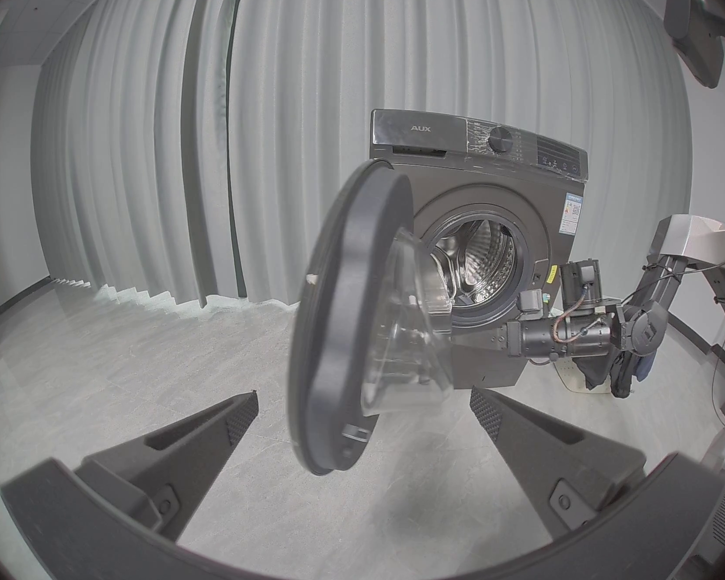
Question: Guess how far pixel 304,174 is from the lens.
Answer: 97.6 cm

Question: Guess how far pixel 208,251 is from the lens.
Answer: 111.4 cm

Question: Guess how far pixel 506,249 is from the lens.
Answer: 59.8 cm

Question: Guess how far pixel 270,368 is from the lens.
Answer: 84.0 cm

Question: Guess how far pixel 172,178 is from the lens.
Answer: 86.3 cm

